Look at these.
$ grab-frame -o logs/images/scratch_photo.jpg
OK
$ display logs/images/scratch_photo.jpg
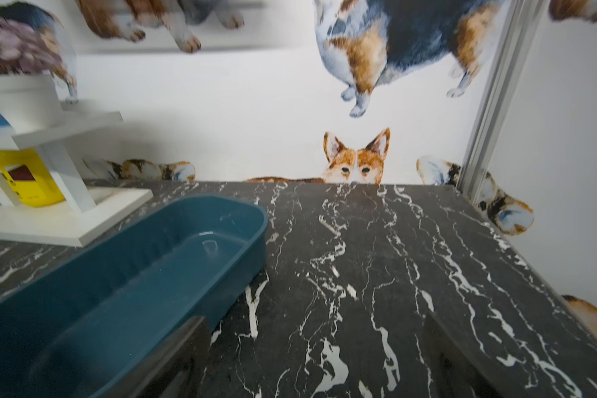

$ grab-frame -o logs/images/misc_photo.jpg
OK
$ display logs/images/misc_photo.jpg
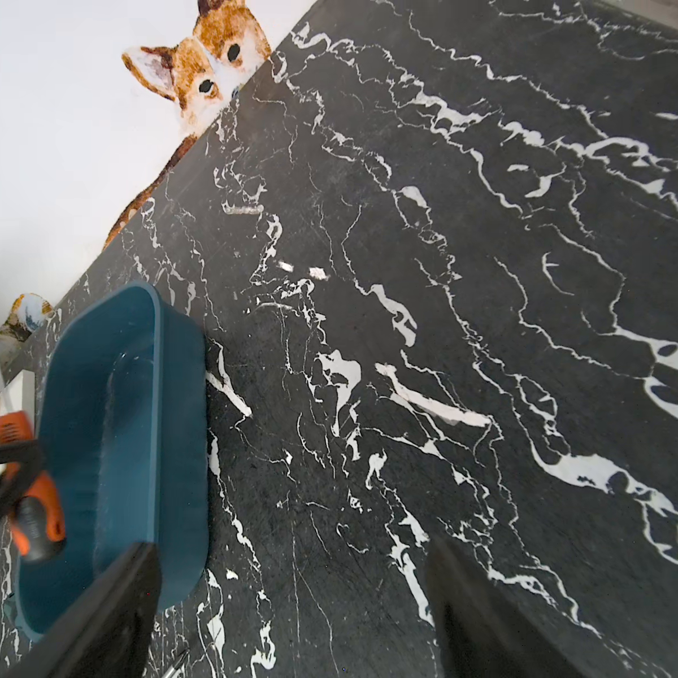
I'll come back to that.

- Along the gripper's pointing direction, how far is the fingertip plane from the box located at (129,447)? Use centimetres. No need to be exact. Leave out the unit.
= 22
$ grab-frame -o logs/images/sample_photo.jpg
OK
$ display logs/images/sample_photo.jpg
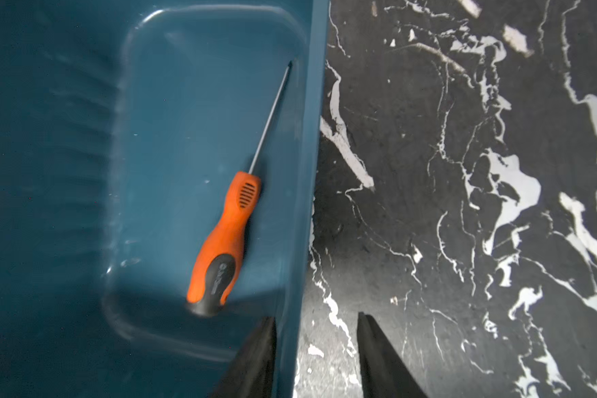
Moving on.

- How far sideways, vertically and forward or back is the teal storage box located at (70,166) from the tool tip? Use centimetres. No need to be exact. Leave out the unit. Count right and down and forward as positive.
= -16, -4, 8
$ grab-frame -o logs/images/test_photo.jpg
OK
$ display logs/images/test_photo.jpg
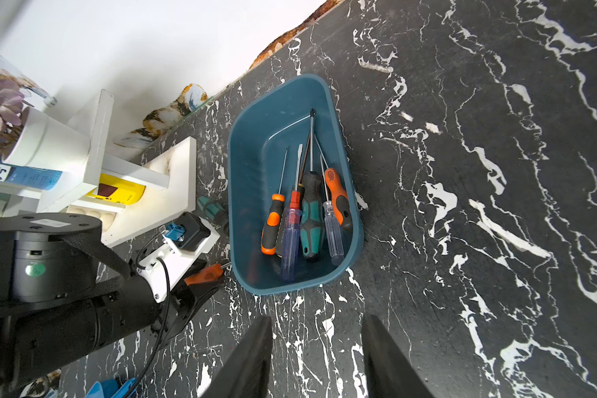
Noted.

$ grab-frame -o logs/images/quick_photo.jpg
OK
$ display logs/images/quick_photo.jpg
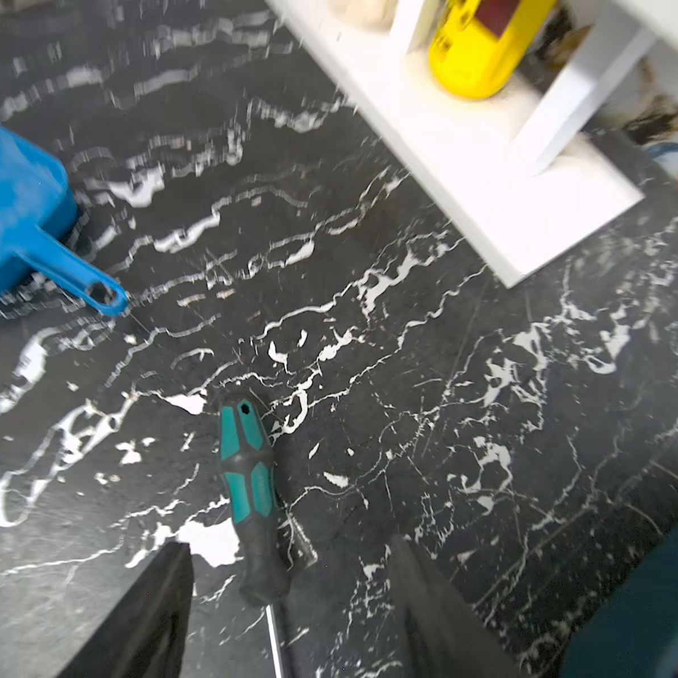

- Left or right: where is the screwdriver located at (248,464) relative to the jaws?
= left
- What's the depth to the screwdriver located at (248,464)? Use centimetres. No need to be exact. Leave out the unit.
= 20
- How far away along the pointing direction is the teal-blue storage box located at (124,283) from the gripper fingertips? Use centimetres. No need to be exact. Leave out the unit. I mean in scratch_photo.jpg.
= 15
